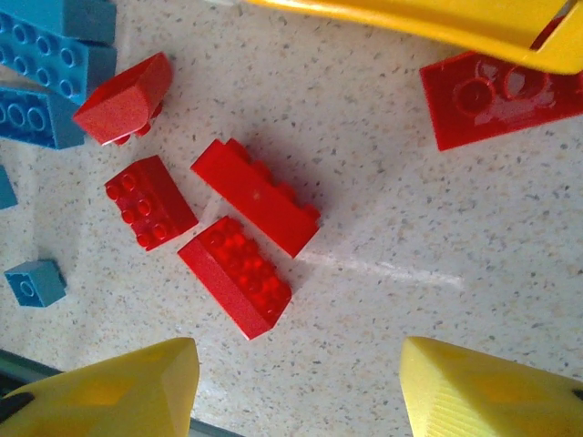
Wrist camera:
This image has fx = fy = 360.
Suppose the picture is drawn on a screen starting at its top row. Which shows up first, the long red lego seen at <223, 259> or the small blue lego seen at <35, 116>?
the small blue lego

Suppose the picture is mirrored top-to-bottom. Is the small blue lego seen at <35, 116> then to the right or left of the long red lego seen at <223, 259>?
left

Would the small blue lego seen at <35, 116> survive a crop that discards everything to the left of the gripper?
no

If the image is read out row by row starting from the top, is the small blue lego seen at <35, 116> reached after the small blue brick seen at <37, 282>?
no

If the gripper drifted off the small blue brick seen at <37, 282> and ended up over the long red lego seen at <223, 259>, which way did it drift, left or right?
right

